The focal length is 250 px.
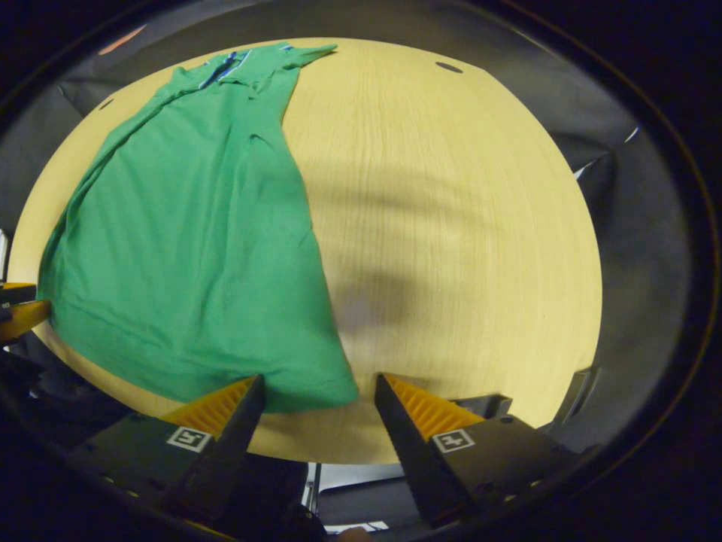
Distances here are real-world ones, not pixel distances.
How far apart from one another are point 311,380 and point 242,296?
68 millimetres

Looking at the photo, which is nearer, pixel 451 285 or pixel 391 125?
pixel 451 285

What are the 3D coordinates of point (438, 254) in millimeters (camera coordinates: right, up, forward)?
(51, 12, 150)

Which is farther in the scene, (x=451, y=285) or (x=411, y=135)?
(x=411, y=135)

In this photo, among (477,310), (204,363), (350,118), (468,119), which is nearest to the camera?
(204,363)

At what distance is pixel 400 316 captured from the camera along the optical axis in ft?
0.453

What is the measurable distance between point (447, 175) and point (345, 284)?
126mm

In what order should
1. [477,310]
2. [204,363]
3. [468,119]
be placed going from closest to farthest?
1. [204,363]
2. [477,310]
3. [468,119]

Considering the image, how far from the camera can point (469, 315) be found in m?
0.143

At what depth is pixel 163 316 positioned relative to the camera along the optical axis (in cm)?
11.3

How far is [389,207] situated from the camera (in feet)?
0.503

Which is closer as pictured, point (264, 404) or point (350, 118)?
point (264, 404)

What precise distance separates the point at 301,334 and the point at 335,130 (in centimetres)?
17.7

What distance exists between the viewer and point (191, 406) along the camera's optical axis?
72mm

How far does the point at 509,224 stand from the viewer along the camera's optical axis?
6.49 inches

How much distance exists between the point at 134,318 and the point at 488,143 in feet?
1.162

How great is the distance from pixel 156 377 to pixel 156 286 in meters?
0.075

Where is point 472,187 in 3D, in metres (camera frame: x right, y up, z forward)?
(0.092, 0.075, 0.168)

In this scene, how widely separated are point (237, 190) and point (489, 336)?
0.202 m

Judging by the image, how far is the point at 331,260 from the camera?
14.1 centimetres

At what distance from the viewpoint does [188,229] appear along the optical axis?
127 mm

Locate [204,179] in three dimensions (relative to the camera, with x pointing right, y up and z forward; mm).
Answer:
(-109, 77, 135)

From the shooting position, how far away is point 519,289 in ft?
0.502
